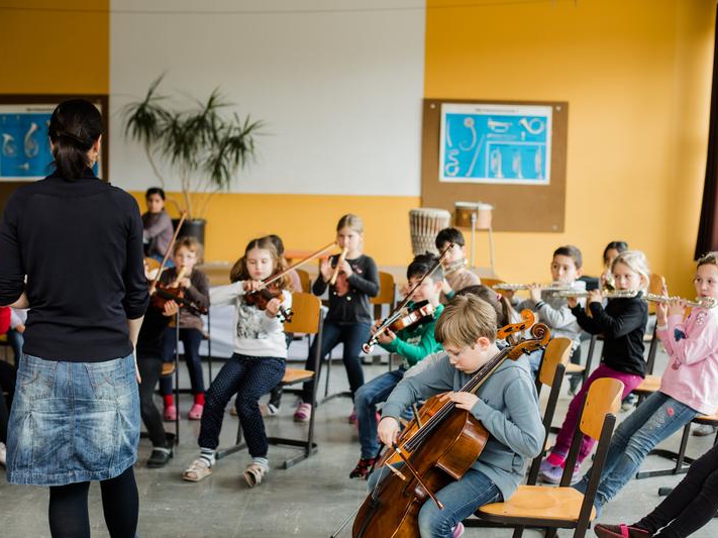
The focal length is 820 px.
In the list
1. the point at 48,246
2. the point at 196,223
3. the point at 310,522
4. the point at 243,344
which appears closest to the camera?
the point at 48,246

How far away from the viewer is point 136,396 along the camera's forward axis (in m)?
2.20

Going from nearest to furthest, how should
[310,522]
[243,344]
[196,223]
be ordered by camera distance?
[310,522] < [243,344] < [196,223]

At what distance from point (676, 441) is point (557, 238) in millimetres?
3827

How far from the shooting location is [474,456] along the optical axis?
2202 mm

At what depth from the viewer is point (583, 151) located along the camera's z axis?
7.71m

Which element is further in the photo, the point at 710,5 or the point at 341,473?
the point at 710,5

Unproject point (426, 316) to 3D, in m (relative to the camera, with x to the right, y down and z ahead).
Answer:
(0.28, 0.19, 3.38)

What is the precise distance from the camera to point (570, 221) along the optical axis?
25.5 feet

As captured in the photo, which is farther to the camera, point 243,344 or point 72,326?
point 243,344

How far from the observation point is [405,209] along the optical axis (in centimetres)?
777

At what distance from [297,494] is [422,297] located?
0.96 m

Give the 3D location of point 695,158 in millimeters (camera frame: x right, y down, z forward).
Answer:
(3098, -1014, 7662)

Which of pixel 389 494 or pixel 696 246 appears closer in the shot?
pixel 389 494

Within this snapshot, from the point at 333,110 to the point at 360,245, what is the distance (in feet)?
11.2

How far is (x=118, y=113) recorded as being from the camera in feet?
25.4

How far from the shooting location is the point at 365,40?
7.68 metres

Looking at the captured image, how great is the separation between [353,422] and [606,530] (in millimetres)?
1841

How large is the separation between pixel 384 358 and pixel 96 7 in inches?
173

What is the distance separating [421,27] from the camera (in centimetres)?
765

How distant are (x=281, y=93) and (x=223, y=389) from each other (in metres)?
4.76

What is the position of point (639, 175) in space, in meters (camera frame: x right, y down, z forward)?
(2.61, -0.87, 7.72)

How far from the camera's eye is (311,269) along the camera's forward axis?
22.3ft
